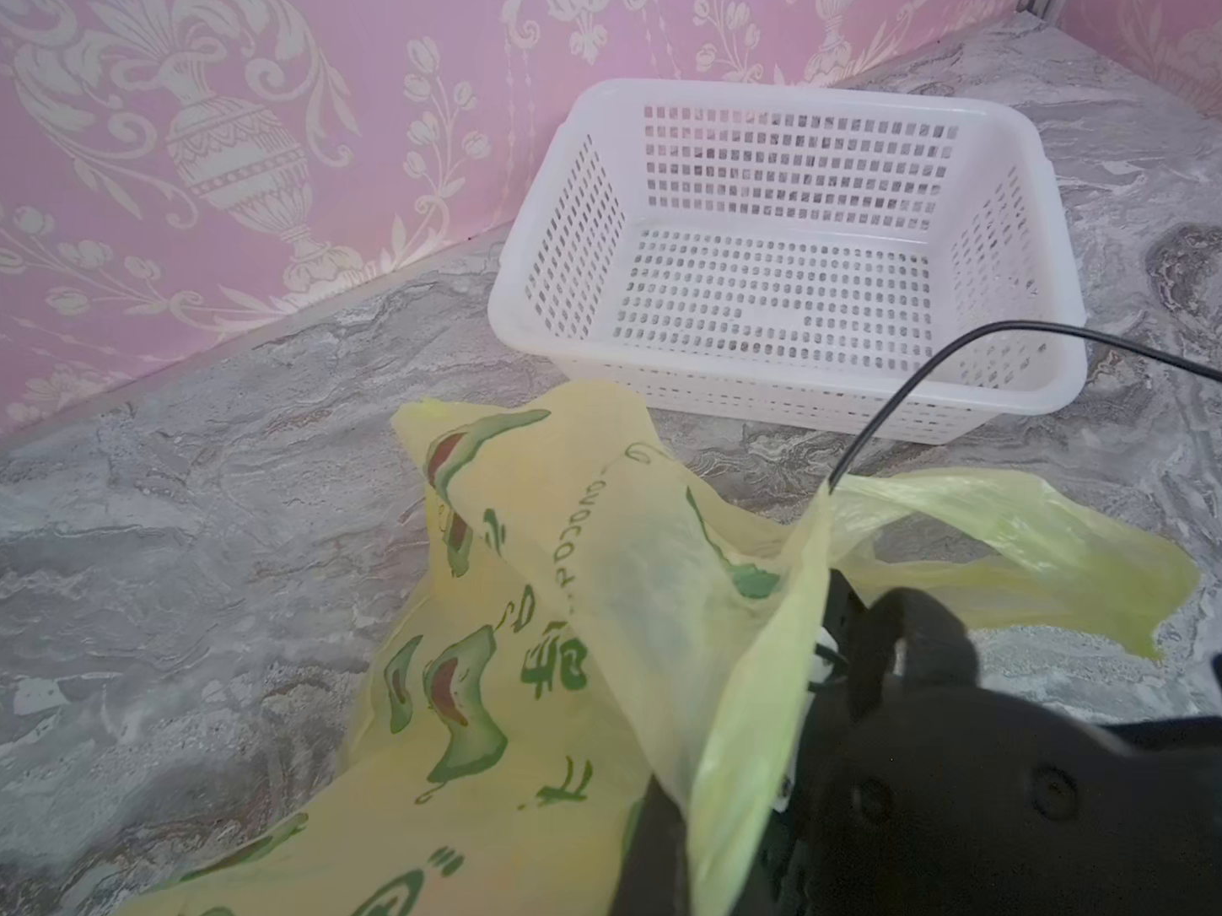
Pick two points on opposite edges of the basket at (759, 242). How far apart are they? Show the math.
Real size ≈ 35.6 cm
Edge pixels: (509, 235), (1077, 279)
Size in the image = √((1077 - 509)² + (279 - 235)²) = 570 px
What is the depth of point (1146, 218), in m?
0.51
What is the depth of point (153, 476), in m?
0.42
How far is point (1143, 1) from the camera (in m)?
0.64
